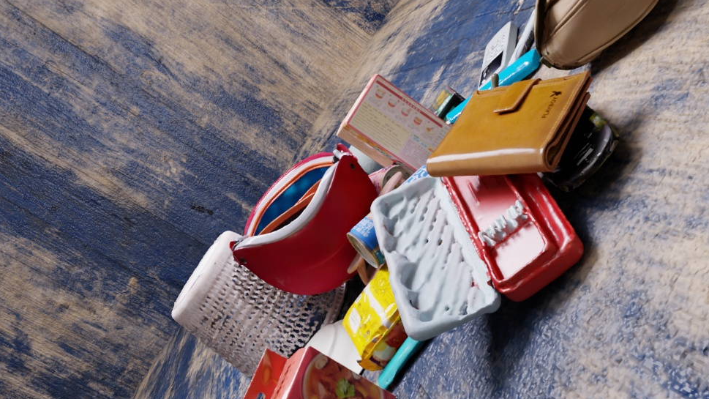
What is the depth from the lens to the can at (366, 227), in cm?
77.0
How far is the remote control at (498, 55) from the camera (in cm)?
96.7
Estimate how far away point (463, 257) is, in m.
0.56
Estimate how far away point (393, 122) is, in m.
0.84
